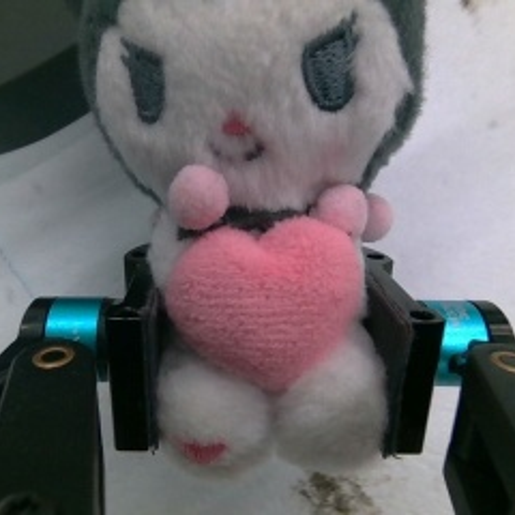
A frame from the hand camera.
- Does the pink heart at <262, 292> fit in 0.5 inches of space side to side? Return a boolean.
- false
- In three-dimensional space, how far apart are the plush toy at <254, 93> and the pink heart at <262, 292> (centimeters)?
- I'd say 2.6 centimeters.
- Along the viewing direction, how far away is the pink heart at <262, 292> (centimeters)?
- Roughly 6.1 centimeters.
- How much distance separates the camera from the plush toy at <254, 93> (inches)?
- Estimated at 2.3 inches.
